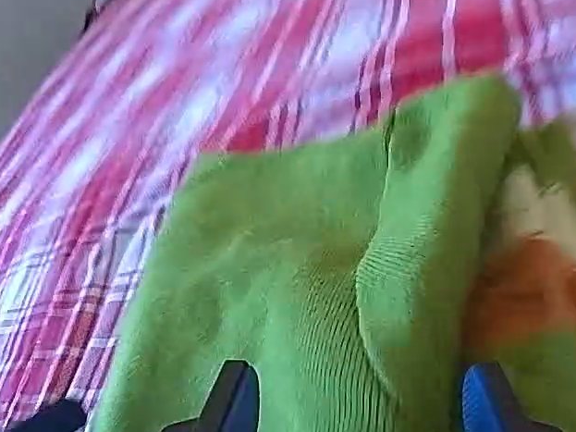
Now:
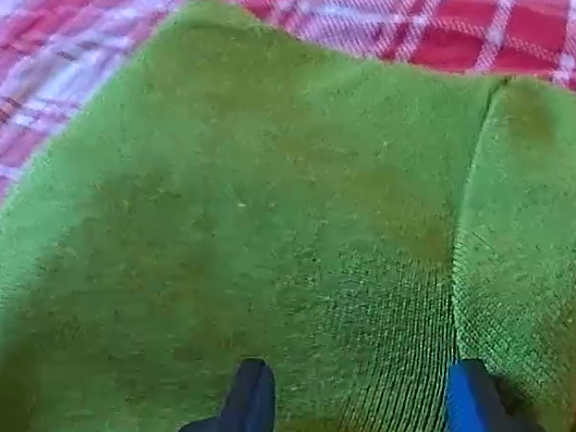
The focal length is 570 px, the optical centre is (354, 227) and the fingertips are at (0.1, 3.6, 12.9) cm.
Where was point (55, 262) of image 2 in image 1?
[153, 401]
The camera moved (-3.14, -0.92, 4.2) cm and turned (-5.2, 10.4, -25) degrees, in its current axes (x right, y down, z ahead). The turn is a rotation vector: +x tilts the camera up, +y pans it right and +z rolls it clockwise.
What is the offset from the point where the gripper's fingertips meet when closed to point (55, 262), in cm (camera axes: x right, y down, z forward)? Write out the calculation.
In image 1: (153, 401)
Lens distortion: too large to triangulate
Estimated depth ~ 14.6 cm
Right of the camera ~ -8.5 cm
Down from the camera ~ 1.0 cm
Offset = (right, down, depth) - fingertips = (-8.5, 1.0, 14.6) - (0.1, 3.6, 12.9) = (-8.6, -2.6, 1.7) cm
Is that point where the fingertips would close? no
